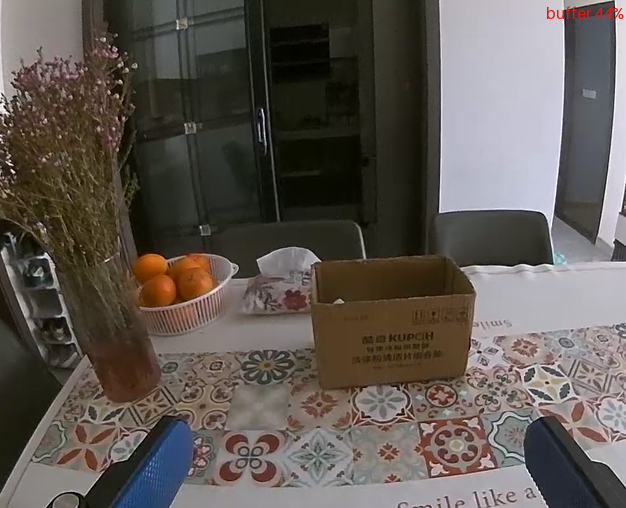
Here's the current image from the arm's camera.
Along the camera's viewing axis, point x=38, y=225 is 46 centimeters out.
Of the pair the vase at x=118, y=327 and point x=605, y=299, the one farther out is point x=605, y=299.
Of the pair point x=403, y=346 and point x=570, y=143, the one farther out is point x=570, y=143.
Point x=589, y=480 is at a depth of 6 centimeters.
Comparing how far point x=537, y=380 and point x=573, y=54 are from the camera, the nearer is point x=537, y=380.
